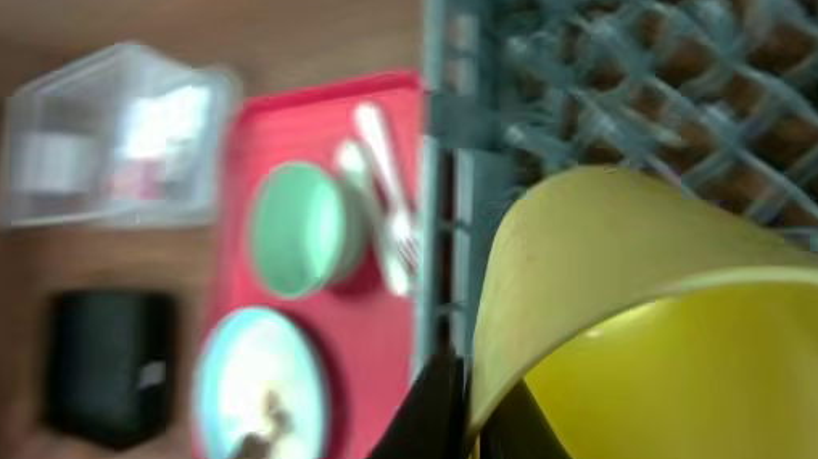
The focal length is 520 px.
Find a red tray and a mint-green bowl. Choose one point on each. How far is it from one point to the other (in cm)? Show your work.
Red tray: pixel (290, 126), depth: about 54.3 cm
Mint-green bowl: pixel (308, 229), depth: about 49.4 cm
Offset across the image: about 10.8 cm
Depth offset = 54.3 - 49.4 = 4.9 cm
Distance = sqrt(offset across the image^2 + depth offset^2) = sqrt(10.8^2 + 4.9^2) = 11.9 cm
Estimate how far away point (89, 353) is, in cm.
65.5
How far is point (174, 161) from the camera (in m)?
0.617
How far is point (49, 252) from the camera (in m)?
0.816
